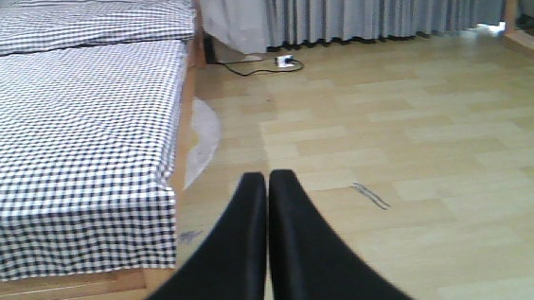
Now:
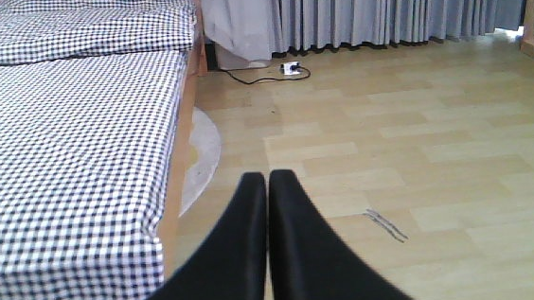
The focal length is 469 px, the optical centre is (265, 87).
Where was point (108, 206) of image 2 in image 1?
[126, 162]
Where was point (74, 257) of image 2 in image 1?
[99, 202]
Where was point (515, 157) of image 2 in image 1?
[490, 137]
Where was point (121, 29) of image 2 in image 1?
[126, 21]
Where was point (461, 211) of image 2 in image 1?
[439, 183]
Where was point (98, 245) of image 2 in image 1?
[120, 192]
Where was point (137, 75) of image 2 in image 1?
[143, 60]
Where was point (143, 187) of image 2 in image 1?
[155, 148]
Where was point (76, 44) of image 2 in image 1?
[85, 33]
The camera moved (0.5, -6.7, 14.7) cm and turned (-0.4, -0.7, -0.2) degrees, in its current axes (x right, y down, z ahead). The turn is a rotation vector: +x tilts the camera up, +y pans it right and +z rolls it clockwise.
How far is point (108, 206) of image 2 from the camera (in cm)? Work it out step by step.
Match in image 1: (126, 162)
Lens distortion: small
Without the rotation = (126, 162) rotated by (0.4, 0.7, 0.2) degrees = (132, 158)
Parallax in y = 158 - 206 = -48 px
Pixels from centre = 158 - 87 = 71 px
Depth = (focal length * move down - pixels from centre * move ahead) / parallax = (469 * (-6.7) - 71 * 14.7) / (-48) = (-3142.3 - 1043.7) / (-48) = -4186 / (-48) = 87.2 cm
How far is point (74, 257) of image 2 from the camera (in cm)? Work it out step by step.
Match in image 1: (99, 202)
Lens distortion: small
Without the rotation = (99, 202) rotated by (0.4, 0.7, 0.2) degrees = (105, 197)
Parallax in y = 197 - 257 = -60 px
Pixels from centre = 197 - 87 = 110 px
Depth = (focal length * move down - pixels from centre * move ahead) / parallax = (469 * (-6.7) - 110 * 14.7) / (-60) = (-3142.3 - 1617) / (-60) = -4759.3 / (-60) = 79.3 cm
